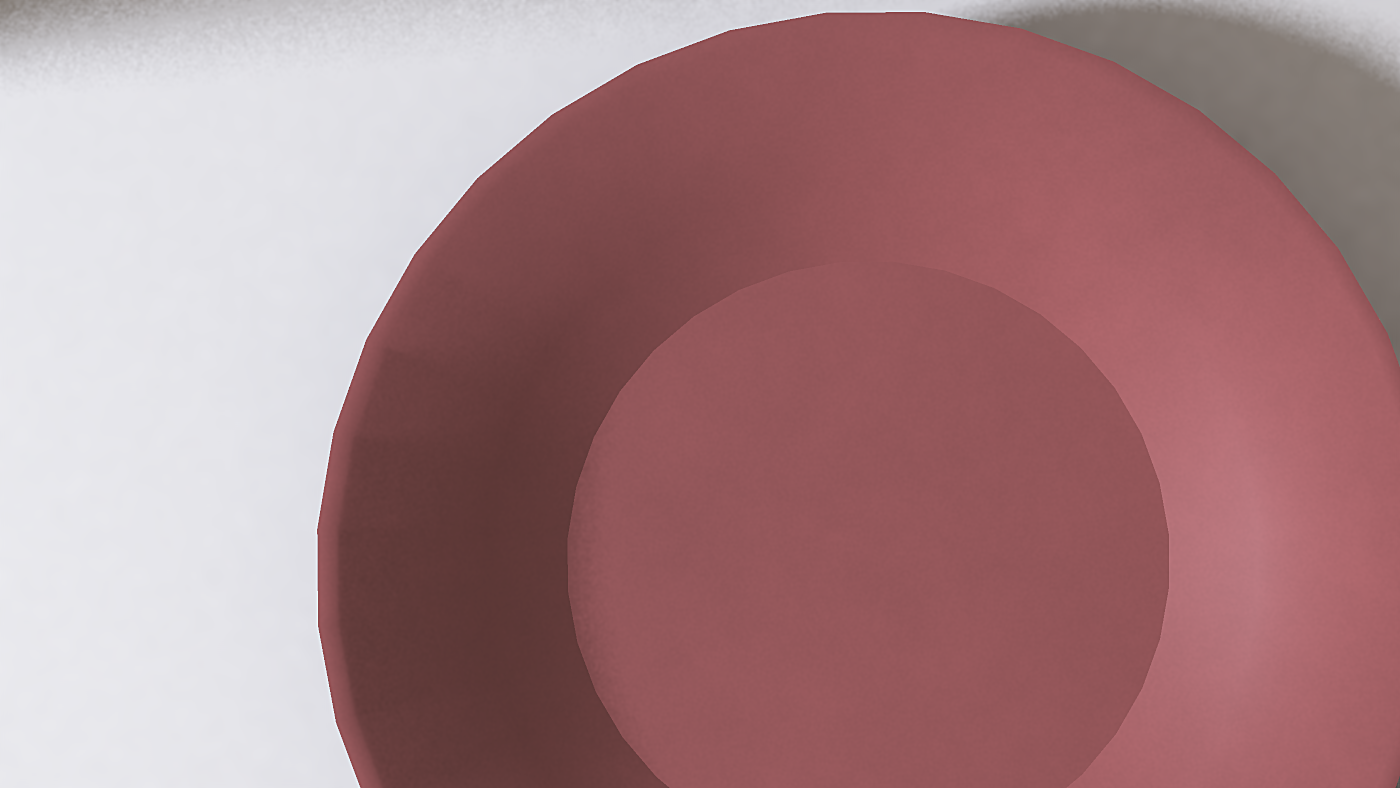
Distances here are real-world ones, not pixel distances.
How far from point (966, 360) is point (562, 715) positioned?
9.2cm

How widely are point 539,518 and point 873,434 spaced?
0.193 ft

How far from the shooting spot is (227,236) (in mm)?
360

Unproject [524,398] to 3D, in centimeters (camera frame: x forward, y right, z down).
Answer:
(35.1, -3.0, 0.1)

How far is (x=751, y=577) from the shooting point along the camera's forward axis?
357 millimetres

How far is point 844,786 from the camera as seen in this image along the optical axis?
357 millimetres

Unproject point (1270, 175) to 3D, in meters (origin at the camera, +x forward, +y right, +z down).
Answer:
(0.337, 0.092, -0.035)

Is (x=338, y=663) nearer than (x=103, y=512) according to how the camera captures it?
Yes

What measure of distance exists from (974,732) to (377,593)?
10.5cm

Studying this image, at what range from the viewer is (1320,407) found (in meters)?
0.343

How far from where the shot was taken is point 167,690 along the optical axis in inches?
14.22

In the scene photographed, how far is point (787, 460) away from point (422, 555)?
0.064 metres

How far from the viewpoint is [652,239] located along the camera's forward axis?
34.9 centimetres

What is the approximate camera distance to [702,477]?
35.7 centimetres

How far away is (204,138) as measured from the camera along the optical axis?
360mm

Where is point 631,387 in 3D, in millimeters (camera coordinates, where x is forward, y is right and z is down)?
(356, -12, -1)

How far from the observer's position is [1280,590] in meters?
0.349

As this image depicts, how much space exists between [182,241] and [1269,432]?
18.8 centimetres

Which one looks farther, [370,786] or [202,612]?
[202,612]

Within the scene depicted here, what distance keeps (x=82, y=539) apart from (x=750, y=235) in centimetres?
12.7
